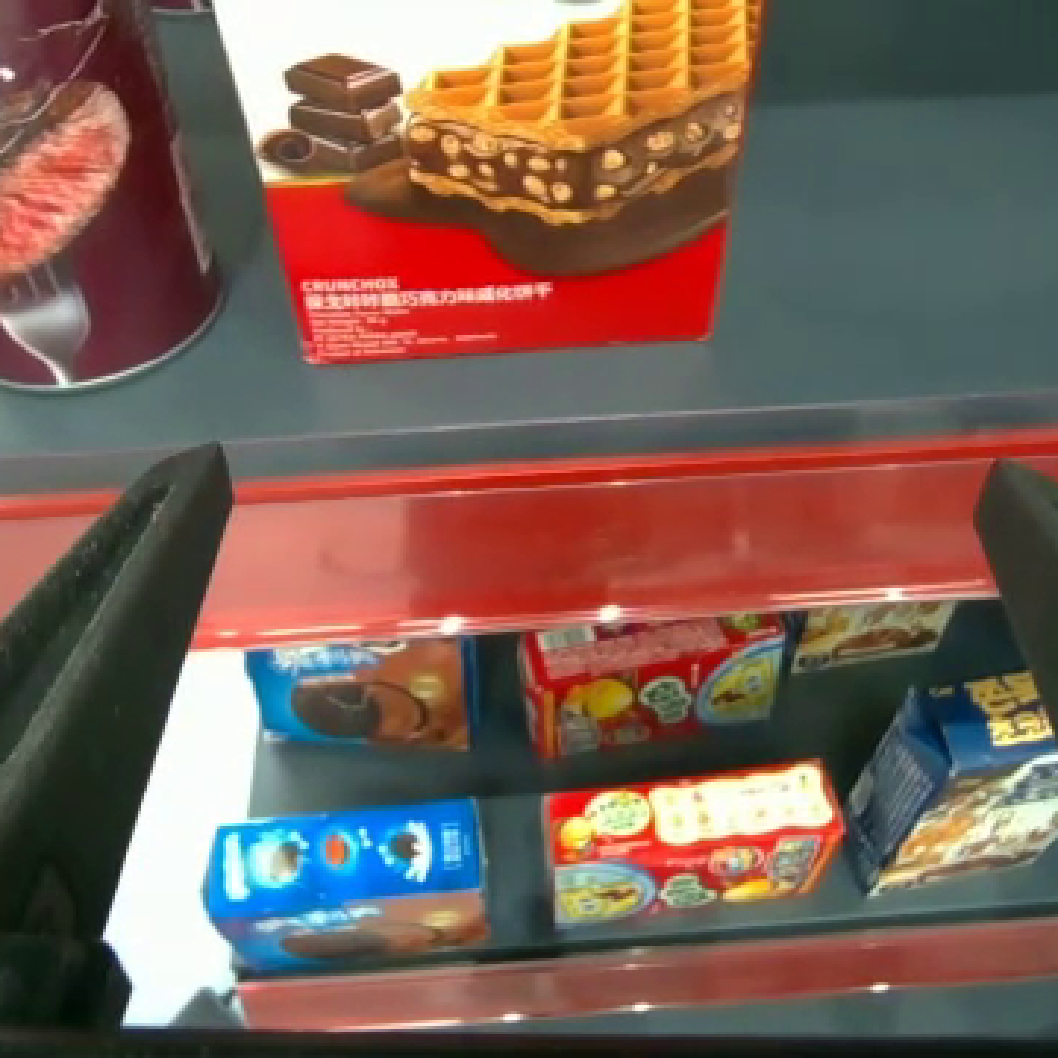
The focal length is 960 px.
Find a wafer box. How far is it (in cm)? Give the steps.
Pixel: (498, 142)
Edge pixels: (265, 182), (730, 182)
Size in the image = 730 - 265 = 465 px
True size ~ 9.3 cm
Depth = focal length * true size / size in the image = 960 * 9.3 / 465 = 19.2 cm
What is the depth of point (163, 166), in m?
0.204
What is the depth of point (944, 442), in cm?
21.0
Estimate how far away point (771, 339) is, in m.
0.226
